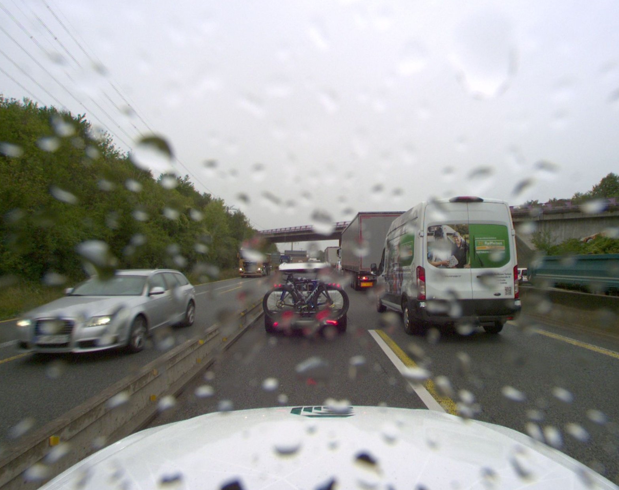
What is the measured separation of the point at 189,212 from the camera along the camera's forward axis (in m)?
42.7

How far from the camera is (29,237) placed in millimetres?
16831

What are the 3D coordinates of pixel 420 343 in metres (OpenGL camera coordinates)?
(2.07, -1.82, -7.00)

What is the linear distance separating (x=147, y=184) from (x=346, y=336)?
41295 millimetres

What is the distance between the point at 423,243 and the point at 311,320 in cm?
256

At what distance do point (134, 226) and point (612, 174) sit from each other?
6876 centimetres

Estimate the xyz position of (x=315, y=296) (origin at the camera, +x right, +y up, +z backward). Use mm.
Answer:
(121, -982, -7322)

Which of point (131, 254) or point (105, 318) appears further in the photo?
point (131, 254)

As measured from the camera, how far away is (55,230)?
59.1 feet

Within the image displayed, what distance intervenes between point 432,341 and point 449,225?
2.17 meters

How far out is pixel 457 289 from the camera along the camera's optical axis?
6.99 m

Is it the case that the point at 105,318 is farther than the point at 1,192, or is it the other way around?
the point at 1,192

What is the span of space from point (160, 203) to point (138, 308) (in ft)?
112

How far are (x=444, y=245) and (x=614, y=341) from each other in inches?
146

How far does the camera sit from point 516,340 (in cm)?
707

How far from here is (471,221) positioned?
718 cm

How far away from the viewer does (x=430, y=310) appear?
6983mm

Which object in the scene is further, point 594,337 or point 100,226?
point 100,226

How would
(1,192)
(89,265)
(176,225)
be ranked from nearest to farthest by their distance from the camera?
(1,192), (89,265), (176,225)

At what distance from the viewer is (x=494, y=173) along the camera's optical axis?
7.25 metres

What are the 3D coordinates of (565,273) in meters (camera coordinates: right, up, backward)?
(9.80, -1.09, -14.37)

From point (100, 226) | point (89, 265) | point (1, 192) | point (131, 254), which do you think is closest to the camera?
point (1, 192)

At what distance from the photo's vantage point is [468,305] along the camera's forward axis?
6966 millimetres
